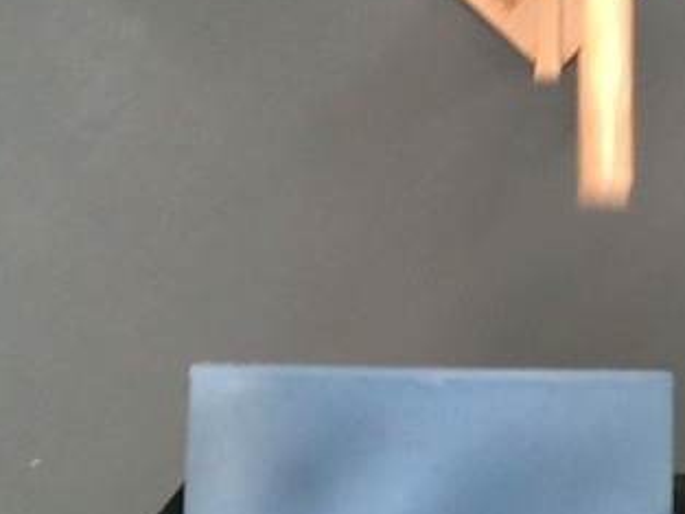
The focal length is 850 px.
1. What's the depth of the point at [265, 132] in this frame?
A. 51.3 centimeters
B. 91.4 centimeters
A
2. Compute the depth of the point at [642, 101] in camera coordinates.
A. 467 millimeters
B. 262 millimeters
A
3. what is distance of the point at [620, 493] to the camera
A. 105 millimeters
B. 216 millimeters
A
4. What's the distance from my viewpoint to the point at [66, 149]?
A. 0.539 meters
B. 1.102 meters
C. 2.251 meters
A
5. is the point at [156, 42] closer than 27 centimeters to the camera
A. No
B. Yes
A
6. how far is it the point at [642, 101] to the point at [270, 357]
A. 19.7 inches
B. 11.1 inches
B
